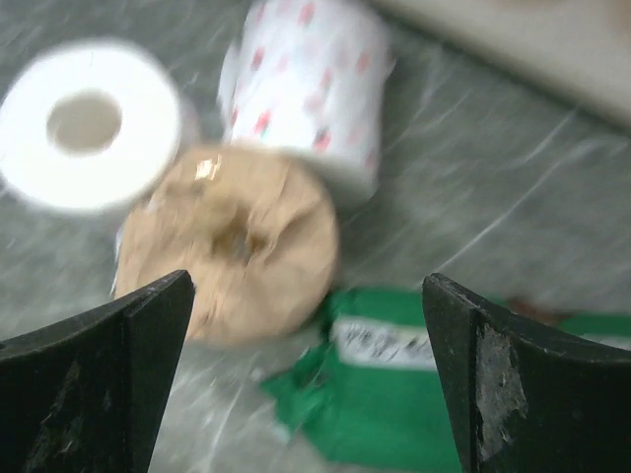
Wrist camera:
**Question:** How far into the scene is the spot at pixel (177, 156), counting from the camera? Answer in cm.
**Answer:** 22.0 cm

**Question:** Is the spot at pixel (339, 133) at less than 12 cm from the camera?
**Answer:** no

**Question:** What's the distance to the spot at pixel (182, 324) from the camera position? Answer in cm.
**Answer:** 13.7 cm

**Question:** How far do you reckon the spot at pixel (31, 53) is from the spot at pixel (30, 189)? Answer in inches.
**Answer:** 9.4 in

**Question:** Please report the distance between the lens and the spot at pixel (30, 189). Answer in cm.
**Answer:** 20.9 cm

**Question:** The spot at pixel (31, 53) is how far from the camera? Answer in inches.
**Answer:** 14.2 in

